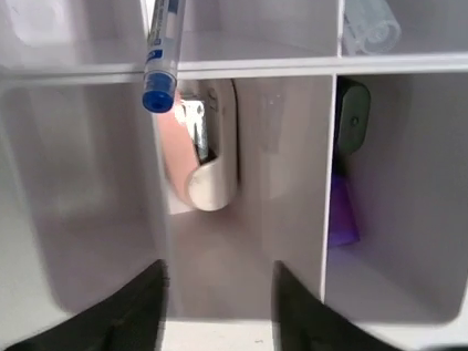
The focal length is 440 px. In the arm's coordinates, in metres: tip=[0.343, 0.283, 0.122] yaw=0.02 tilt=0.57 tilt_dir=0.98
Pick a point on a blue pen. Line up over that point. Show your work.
Blue pen: at (168, 10)
Going straight down, the gripper lands at: (168, 190)
Offset right in the image: about -0.010 m
Offset up in the image: about 0.081 m
Image right, in the arm's axes = (cos(yaw), sin(yaw)) = (cos(0.02), sin(0.02)) = (1.000, 0.020)
Image up, in the arm's axes = (-sin(yaw), cos(yaw)) = (-0.020, 1.000)
Move = offset right * image right + offset up * image up = -0.010 * (1.000, 0.020) + 0.081 * (-0.020, 1.000) = (-0.012, 0.081) m
Target = tip + move = (0.343, 0.283) + (-0.012, 0.081) = (0.331, 0.364) m
Length of the move = sqrt((-0.012)^2 + 0.081^2) = 0.082 m
Lined up before moving (within 0.02 m)? 0.082 >= 0.02, so no
